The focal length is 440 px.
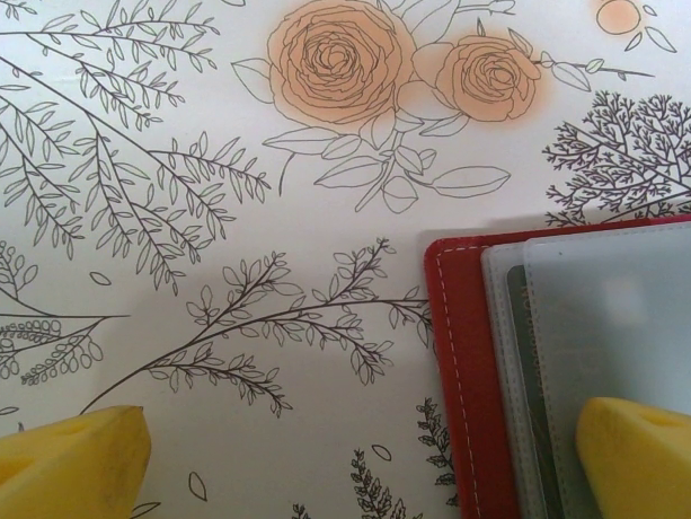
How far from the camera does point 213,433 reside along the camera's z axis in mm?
102

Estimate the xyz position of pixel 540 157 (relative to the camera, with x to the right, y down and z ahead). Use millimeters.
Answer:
(51, -27, 115)

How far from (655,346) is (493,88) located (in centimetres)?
7.7

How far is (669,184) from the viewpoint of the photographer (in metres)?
0.113

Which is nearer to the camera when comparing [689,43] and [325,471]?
[325,471]

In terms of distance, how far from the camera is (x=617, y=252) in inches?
4.16

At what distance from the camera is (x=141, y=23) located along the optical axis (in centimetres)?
12.2

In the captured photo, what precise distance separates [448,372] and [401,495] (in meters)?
0.030

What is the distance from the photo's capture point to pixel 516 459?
3.85 inches

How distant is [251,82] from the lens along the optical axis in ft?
0.389

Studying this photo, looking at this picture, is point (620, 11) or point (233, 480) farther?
point (620, 11)

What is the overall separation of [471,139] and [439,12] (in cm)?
3.9

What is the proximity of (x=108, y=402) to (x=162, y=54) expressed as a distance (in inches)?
3.59

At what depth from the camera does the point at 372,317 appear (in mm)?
107

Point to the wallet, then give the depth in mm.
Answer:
[463,375], 102 mm

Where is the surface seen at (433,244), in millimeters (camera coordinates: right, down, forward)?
(22, -4, 110)

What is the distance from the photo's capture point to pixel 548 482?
0.096 metres
